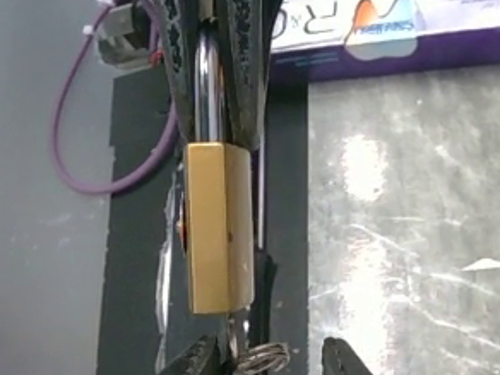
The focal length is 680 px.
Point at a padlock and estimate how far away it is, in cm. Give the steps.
Pixel: (218, 225)
Opposite edges: (211, 29), (221, 312)
Apparent size = sqrt((221 - 211)^2 + (312 - 29)^2) = 283 px
Actual size: about 5.3 cm
Depth = focal length * actual size / apparent size = 680 * 5.3 / 283 = 12.7 cm
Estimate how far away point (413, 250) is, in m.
0.431
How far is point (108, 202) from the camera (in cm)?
52.4
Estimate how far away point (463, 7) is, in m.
0.428
